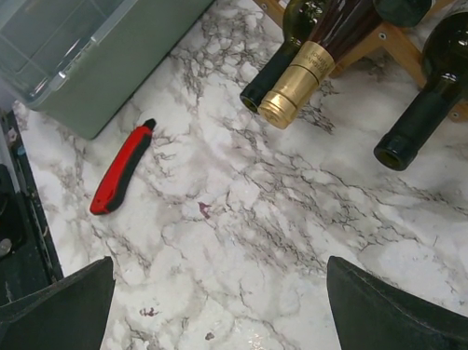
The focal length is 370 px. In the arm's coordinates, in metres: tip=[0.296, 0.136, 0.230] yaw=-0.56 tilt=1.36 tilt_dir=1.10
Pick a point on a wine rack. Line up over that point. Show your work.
Wine rack: at (391, 38)
Going straight down, the gripper lands at: (317, 341)
Error right in the picture ~ 0.111 m
Error up in the picture ~ 0.246 m
Picture right, in the arm's axes = (cos(yaw), sin(yaw)) = (cos(-0.56), sin(-0.56)) = (0.847, -0.531)
Picture up, in the arm's axes = (-sin(yaw), cos(yaw)) = (0.531, 0.847)
Move = error right * picture right + error up * picture up = 0.111 * (0.847, -0.531) + 0.246 * (0.531, 0.847) = (0.225, 0.149) m
Target = tip + move = (0.296, 0.136) + (0.225, 0.149) = (0.521, 0.285) m
Distance to move = sqrt(0.225**2 + 0.149**2) = 0.270 m
Lined up before moving (within 0.02 m)? 0.270 >= 0.02, so no
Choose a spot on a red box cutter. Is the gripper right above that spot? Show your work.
Red box cutter: at (109, 197)
Going straight down, the gripper lands at: (317, 341)
Error right in the picture ~ -0.249 m
Error up in the picture ~ 0.196 m
Picture right, in the arm's axes = (cos(yaw), sin(yaw)) = (cos(-0.56), sin(-0.56)) = (0.847, -0.531)
Picture up, in the arm's axes = (-sin(yaw), cos(yaw)) = (0.531, 0.847)
Move = error right * picture right + error up * picture up = -0.249 * (0.847, -0.531) + 0.196 * (0.531, 0.847) = (-0.107, 0.298) m
Target = tip + move = (0.296, 0.136) + (-0.107, 0.298) = (0.189, 0.434) m
Distance to move = sqrt((-0.107)**2 + 0.298**2) = 0.317 m
Lined up (within 0.02 m)? 0.317 >= 0.02, so no
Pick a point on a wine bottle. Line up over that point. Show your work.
Wine bottle: at (303, 10)
Going straight down, the gripper lands at: (317, 341)
Error right in the picture ~ 0.041 m, after correcting for the viewing angle (in raw pixels, the point is left of the landing spot)
Error up in the picture ~ 0.297 m
Picture right, in the arm's axes = (cos(yaw), sin(yaw)) = (cos(-0.56), sin(-0.56)) = (0.847, -0.531)
Picture up, in the arm's axes = (-sin(yaw), cos(yaw)) = (0.531, 0.847)
Move = error right * picture right + error up * picture up = 0.041 * (0.847, -0.531) + 0.297 * (0.531, 0.847) = (0.192, 0.230) m
Target = tip + move = (0.296, 0.136) + (0.192, 0.230) = (0.488, 0.366) m
Distance to move = sqrt(0.192**2 + 0.230**2) = 0.300 m
Lined up before moving (within 0.02 m)? 0.300 >= 0.02, so no
